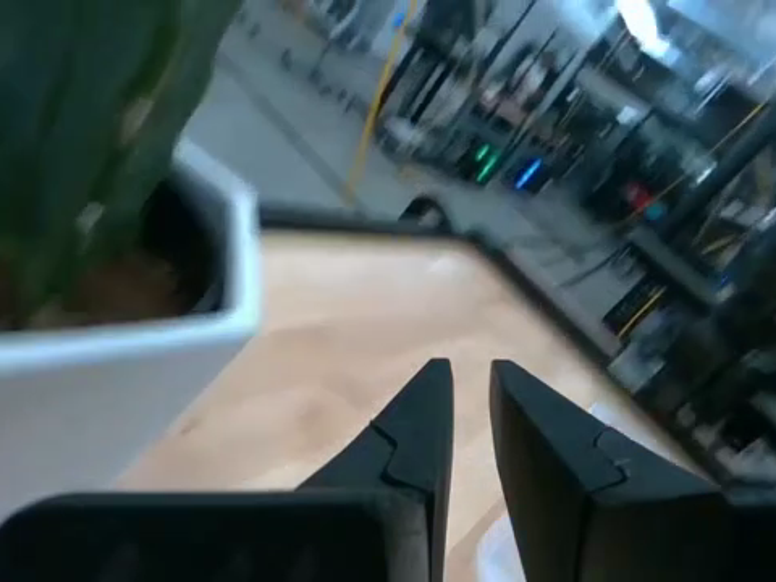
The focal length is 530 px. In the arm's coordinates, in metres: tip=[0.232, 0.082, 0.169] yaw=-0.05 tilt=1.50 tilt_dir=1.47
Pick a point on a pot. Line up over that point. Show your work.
Pot: pixel (41, 406)
Where the gripper would land: below the picture
Gap right in the picture ≈ -0.073 m
Gap up in the picture ≈ -0.003 m
Picture right, in the arm's axes = (cos(yaw), sin(yaw)) = (cos(-0.05), sin(-0.05)) = (0.999, -0.050)
Picture up, in the arm's axes = (-sin(yaw), cos(yaw)) = (0.050, 0.999)
Move = gap right × picture right + gap up × picture up = -0.073 × (0.999, -0.050) + (-0.003) × (0.050, 0.999) = (-0.073, 0.001) m
Target = tip + move = (0.232, 0.082) + (-0.073, 0.001) = (0.159, 0.083) m
Distance to move = √((-0.073)² + 0.001²) = 0.073 m
Lined up already (within 0.02 m)? 0.073 ≥ 0.02, so no
